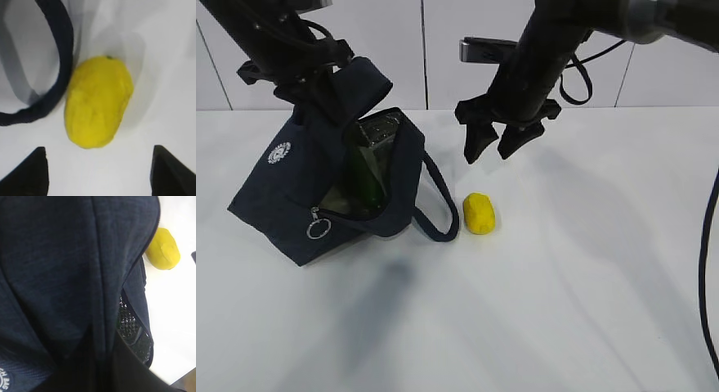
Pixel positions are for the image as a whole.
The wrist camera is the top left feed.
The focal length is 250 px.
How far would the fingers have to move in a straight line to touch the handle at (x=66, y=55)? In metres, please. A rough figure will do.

Something like 0.14 metres.

